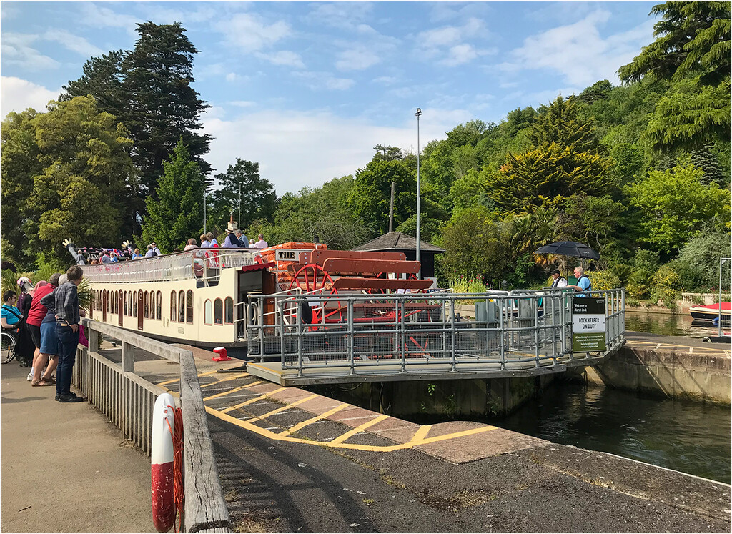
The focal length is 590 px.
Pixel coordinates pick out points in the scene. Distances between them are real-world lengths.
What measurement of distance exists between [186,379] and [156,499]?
0.85m

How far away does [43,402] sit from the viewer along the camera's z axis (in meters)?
8.64

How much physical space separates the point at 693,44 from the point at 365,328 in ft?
81.9

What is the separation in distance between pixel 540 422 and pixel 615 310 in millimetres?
3799

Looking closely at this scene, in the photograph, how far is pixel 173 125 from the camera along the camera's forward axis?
225 ft

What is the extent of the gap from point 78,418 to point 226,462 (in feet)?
9.95

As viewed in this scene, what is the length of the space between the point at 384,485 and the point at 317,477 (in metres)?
0.65

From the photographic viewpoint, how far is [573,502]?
4902 mm

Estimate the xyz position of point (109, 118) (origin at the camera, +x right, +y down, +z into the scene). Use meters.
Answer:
(-25.61, -14.82, 58.53)

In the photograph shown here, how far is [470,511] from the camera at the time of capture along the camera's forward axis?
4766 mm

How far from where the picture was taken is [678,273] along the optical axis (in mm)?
42562

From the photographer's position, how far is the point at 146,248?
60.6 m

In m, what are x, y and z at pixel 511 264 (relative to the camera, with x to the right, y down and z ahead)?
(11.59, -0.23, 46.78)

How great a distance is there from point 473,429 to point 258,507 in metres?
3.23

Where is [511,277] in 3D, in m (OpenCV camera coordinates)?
(11.45, 0.79, 46.25)

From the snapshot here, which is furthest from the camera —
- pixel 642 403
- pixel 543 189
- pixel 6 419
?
pixel 543 189

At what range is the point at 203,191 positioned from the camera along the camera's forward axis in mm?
63938

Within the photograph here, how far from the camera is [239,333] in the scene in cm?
1475

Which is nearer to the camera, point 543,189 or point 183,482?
point 183,482

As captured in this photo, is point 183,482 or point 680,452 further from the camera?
point 680,452

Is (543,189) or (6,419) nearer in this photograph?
(6,419)

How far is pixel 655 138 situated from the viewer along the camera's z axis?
31500 millimetres

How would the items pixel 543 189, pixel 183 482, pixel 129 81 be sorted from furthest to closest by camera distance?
pixel 129 81
pixel 543 189
pixel 183 482
